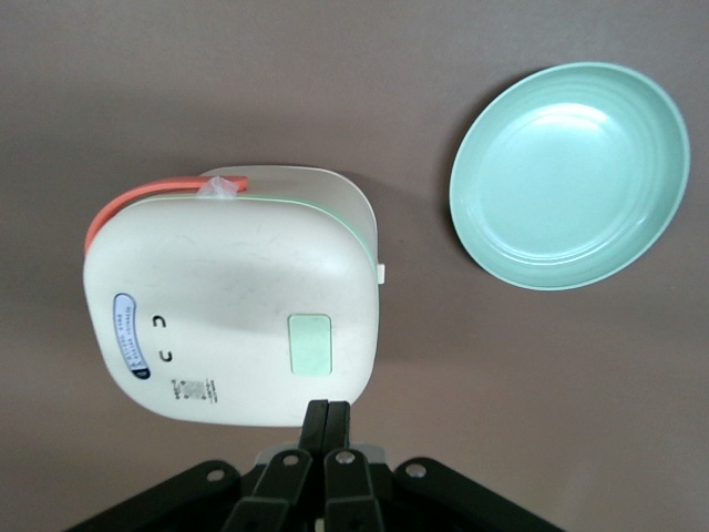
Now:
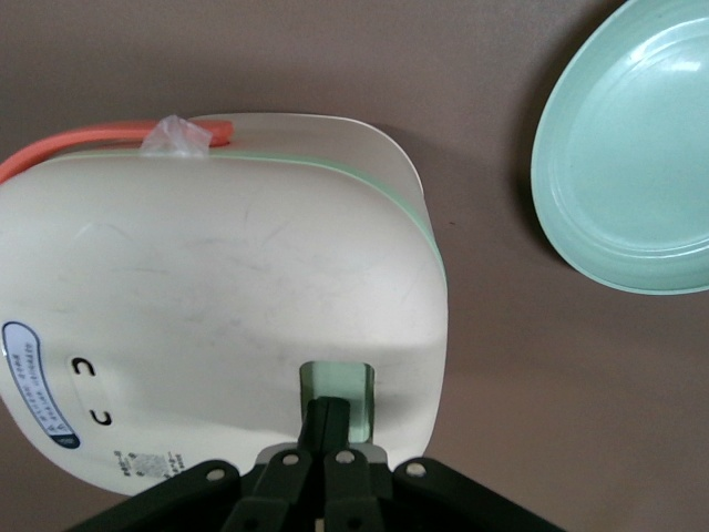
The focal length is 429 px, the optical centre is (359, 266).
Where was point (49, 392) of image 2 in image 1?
[136, 339]
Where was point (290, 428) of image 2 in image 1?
[282, 357]
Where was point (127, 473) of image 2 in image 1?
[178, 397]
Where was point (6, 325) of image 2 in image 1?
[117, 295]
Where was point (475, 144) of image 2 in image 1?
[414, 184]
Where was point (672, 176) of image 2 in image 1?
[552, 205]
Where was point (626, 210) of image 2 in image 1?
[523, 229]
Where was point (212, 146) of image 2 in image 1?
[237, 192]
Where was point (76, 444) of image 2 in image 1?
[148, 376]
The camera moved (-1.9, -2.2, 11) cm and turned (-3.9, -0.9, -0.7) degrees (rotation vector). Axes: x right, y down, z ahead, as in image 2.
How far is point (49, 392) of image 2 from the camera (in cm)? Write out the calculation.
In image 1: (136, 339)
Lens distortion: small
With the camera's turn undone = (136, 339) rotated by (3.9, 0.9, 0.7) degrees = (146, 306)
Disparity in x = 146 - 49 = 97 px
Pixels from centre = 146 - 359 = -213 px
Depth = (focal length * move right - pixels from centre * move ahead) / disparity = (429 * (-1.9) - (-213) * 11) / 97 = (-815.1 - (-2343)) / 97 = 1527.9 / 97 = 15.8 cm
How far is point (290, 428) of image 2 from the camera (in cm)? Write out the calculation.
In image 1: (282, 357)
Lens distortion: small
With the camera's turn undone = (282, 357) rotated by (3.9, 0.9, 0.7) degrees = (289, 326)
Disparity in y = 326 - 428 = -102 px
Pixels from centre = 326 - 266 = 60 px
Depth = (focal length * move down - pixels from centre * move ahead) / disparity = (429 * (-2.2) - 60 * 11) / (-102) = (-943.8 - 660) / (-102) = -1603.8 / (-102) = 15.7 cm
